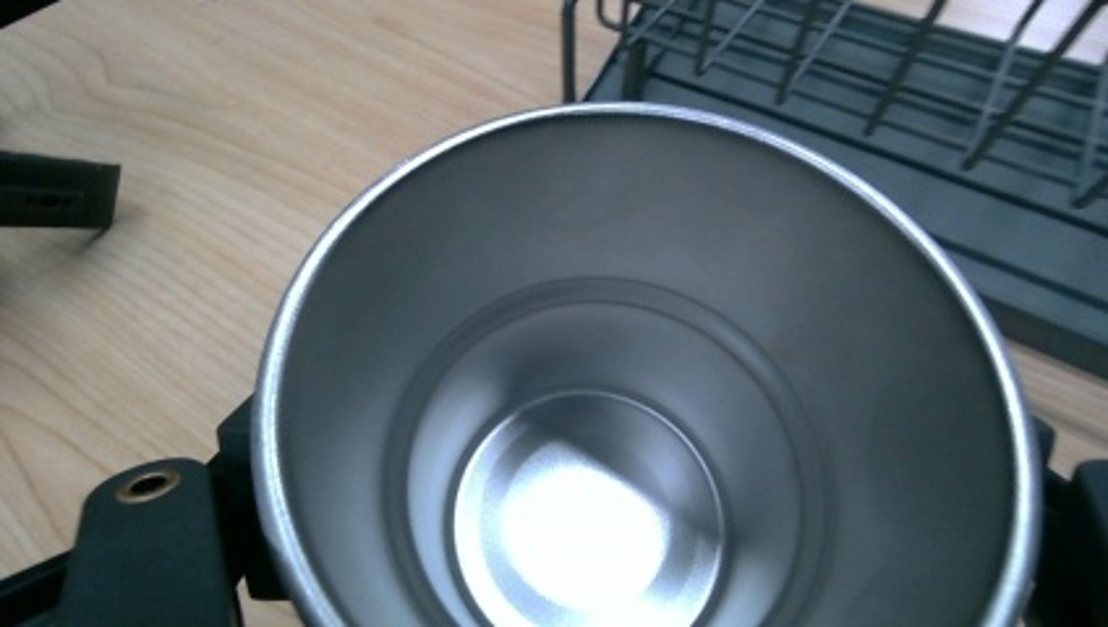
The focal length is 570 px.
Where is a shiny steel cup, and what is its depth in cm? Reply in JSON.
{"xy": [641, 380], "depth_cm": 11.9}
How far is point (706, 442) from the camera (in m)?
0.116
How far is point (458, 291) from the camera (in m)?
0.087
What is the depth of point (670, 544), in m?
0.115
